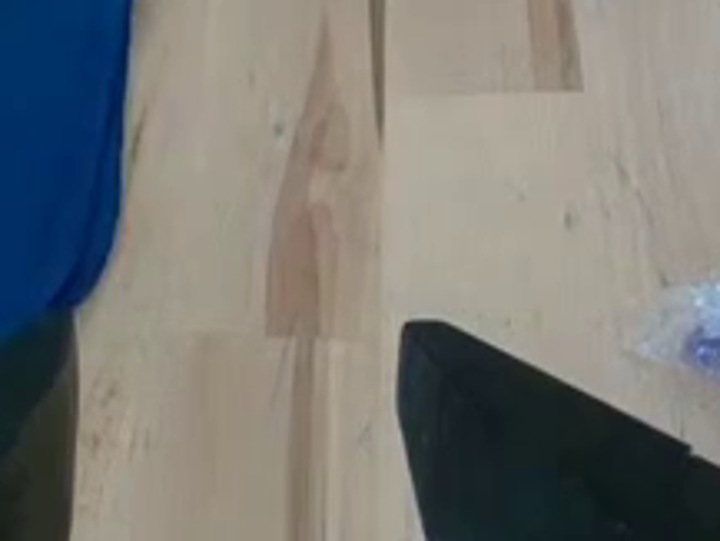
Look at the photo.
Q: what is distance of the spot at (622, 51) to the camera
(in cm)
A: 25.5 cm
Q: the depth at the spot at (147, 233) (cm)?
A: 23.0 cm
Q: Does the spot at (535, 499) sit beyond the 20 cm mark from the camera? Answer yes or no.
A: no
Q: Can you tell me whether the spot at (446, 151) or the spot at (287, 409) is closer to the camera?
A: the spot at (287, 409)
